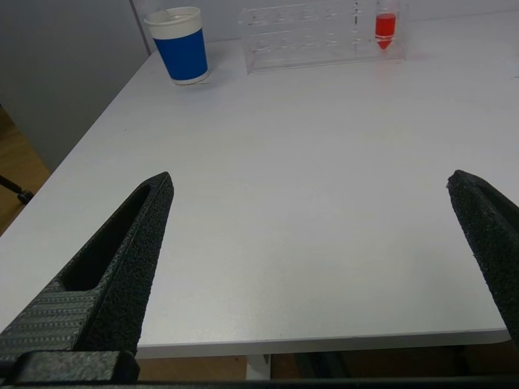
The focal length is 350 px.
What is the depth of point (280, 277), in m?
0.249
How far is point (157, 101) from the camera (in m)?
0.486
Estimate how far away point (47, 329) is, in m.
0.065
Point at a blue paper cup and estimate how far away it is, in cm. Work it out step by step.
Location: (173, 23)
Endpoints: (158, 49), (203, 43)
Size in the image = sqrt((203 - 158)^2 + (49 - 43)^2) = 45 px
Physical size ≈ 6.4 cm
Depth = focal length * physical size / size in the image = 350 * 6.4 / 45 = 49.8 cm
